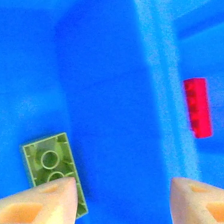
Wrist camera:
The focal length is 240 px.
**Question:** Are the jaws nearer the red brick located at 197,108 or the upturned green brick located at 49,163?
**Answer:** upturned green brick

